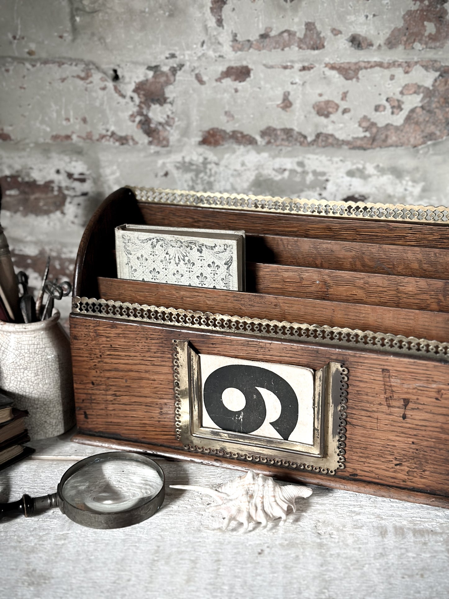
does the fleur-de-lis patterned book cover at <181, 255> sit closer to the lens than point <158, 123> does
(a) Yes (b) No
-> a
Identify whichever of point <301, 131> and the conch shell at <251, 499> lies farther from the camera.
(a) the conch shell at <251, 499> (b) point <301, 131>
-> b
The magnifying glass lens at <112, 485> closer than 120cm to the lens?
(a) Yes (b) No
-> a
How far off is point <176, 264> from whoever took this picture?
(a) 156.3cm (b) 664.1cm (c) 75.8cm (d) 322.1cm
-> c
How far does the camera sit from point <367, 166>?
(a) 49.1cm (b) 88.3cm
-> b
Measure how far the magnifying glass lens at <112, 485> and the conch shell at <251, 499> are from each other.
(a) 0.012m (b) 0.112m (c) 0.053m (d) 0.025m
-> b
